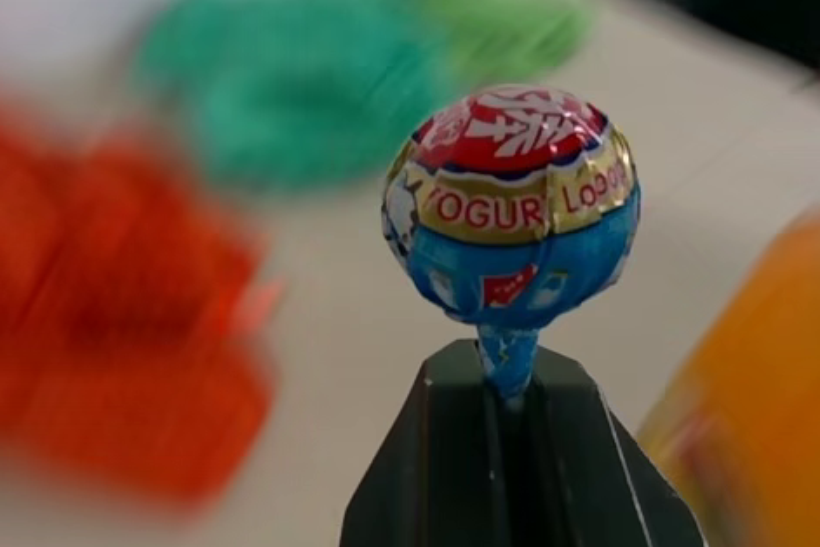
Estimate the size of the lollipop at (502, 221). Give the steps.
Physical size ≈ 2.8 cm
Edges: (436, 304), (593, 108)
Size in the image = sqrt((593 - 436)^2 + (304 - 108)^2) = 251 px
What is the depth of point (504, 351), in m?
0.08
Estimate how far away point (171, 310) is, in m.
0.32
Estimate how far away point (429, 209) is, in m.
0.07
